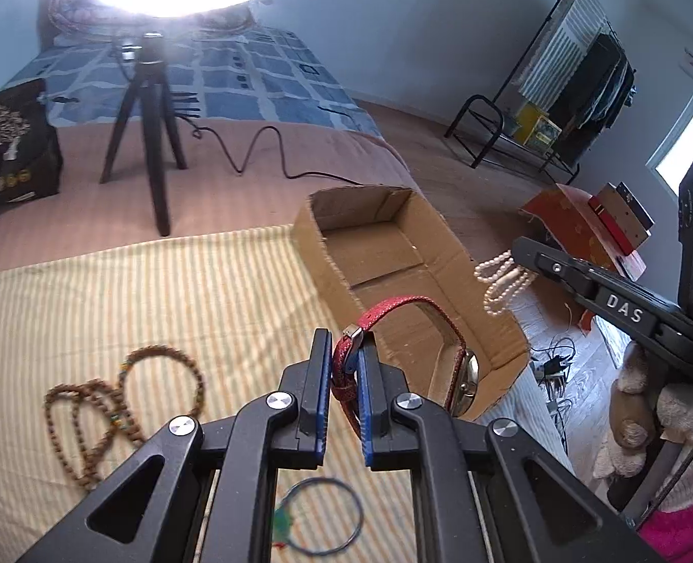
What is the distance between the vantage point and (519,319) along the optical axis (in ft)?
3.225

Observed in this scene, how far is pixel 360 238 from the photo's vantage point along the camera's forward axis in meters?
0.377

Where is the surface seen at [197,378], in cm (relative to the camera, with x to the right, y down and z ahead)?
(-11.7, 7.9, 22.1)

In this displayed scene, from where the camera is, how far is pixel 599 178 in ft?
6.812

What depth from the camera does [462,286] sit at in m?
0.366

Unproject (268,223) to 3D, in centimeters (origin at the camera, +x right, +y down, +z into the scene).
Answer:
(-9.0, -6.7, 35.0)

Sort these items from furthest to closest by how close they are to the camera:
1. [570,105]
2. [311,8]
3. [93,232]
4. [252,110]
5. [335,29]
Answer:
1. [570,105]
2. [335,29]
3. [311,8]
4. [252,110]
5. [93,232]

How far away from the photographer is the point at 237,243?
312 millimetres

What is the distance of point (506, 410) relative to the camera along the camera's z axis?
32.3cm

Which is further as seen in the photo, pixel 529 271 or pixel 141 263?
pixel 141 263

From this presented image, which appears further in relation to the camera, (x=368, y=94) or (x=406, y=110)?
(x=406, y=110)

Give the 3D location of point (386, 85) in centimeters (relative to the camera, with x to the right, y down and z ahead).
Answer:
(24.6, -115.6, 159.8)

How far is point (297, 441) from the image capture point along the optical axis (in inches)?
2.67

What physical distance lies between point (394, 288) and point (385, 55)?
165.3cm

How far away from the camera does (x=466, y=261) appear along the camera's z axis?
356 mm

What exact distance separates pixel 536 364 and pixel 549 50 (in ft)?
5.506

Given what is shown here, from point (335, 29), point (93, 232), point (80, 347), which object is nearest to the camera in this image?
point (80, 347)

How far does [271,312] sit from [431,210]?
9.05 inches

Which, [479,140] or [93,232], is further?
[479,140]

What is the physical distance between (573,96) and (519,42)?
0.531m

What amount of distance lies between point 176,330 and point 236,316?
56 millimetres

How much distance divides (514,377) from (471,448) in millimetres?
252

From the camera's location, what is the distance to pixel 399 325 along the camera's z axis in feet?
1.081
